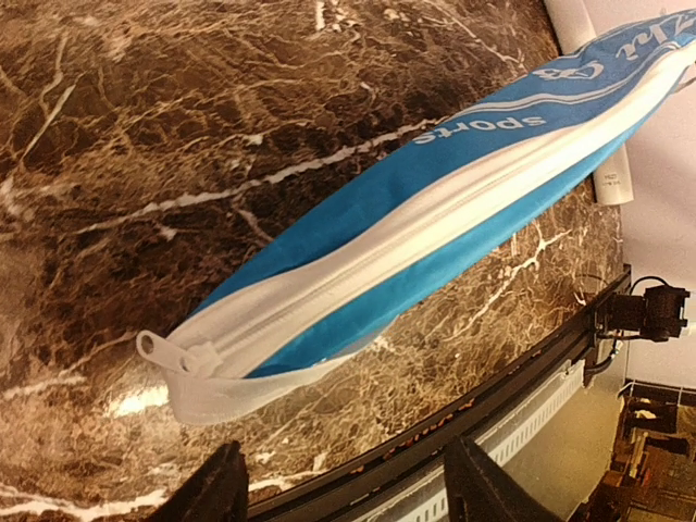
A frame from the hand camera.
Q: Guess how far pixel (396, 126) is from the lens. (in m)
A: about 0.257 meters
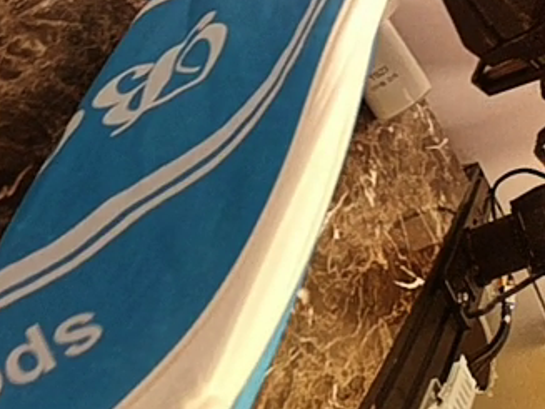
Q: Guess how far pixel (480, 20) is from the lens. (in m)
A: about 0.237 meters
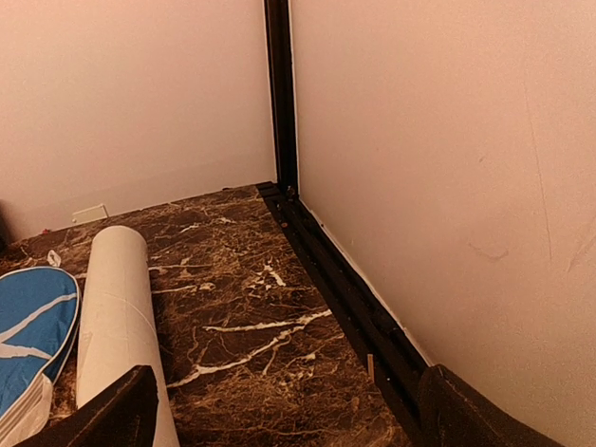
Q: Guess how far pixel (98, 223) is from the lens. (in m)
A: about 0.445 meters
